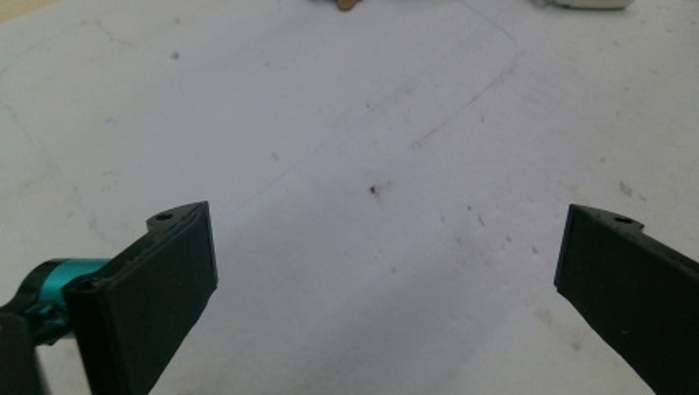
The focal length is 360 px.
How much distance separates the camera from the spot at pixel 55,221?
approx. 17.5 centimeters
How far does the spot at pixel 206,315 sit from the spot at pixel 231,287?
approx. 1.6 centimeters
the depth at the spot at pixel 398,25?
approx. 25.3 centimeters
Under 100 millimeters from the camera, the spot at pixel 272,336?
no
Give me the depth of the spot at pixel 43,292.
approx. 6.7 centimeters
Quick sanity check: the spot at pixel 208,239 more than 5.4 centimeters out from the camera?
yes
